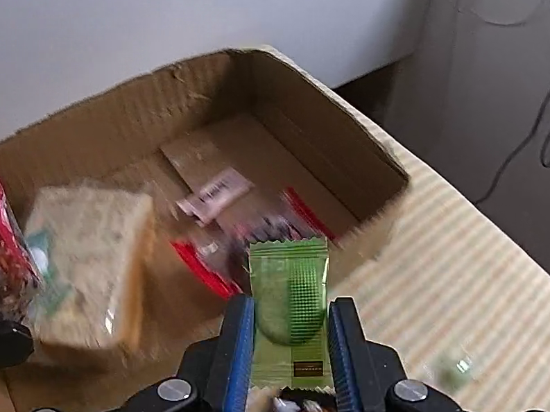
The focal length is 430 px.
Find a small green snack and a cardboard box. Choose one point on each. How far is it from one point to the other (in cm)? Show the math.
Small green snack: at (284, 271), depth ≈ 12.8 cm
Cardboard box: at (161, 133), depth ≈ 30.0 cm
Difference in the image plane ≈ 11.4 cm
Depth difference = 30.0 − 12.8 = 17.2 cm
Straight-line distance = √(difference in the image plane² + depth difference²) = √(11.4² + 17.2²) = 20.6 cm
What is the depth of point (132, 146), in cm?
29.1
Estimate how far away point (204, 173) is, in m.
0.290
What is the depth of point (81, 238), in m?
0.207
